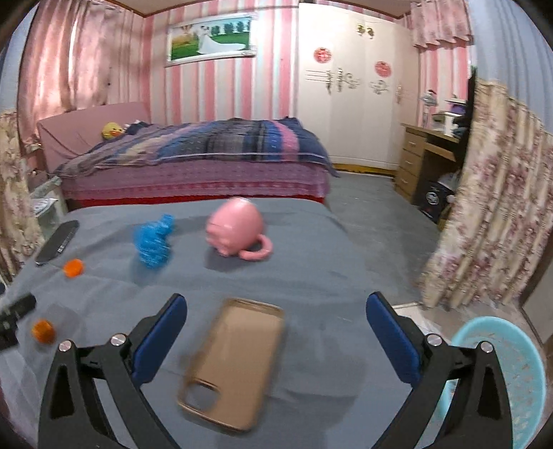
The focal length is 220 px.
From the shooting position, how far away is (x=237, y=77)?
250.9 centimetres

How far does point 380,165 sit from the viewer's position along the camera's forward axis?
2.51 meters

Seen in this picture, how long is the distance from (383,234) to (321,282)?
1252 mm

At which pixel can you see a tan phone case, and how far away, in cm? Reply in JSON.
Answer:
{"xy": [235, 363], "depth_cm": 18.5}

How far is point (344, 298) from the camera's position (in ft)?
0.85

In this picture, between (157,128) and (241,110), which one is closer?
(157,128)

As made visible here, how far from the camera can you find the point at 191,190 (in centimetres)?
122.0

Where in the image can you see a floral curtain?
(496, 195)

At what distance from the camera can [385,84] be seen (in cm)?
201.1

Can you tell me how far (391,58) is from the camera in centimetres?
182.0

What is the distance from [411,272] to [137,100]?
3838mm

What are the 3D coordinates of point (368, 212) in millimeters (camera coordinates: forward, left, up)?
(1621, -721, 96)

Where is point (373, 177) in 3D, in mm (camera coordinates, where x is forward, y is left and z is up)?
(2433, -1164, 570)

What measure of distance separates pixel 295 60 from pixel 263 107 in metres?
0.84

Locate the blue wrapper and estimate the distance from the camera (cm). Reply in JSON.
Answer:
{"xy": [154, 241], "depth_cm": 30.0}

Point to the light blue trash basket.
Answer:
(525, 376)

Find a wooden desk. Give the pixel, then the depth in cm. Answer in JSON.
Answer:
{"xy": [424, 156], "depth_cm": 156.9}

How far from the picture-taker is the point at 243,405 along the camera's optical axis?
0.478 feet

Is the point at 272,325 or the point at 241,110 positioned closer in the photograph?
the point at 272,325

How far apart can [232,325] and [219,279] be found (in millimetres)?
79

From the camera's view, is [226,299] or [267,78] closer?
[226,299]

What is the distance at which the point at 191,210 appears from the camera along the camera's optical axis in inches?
17.61
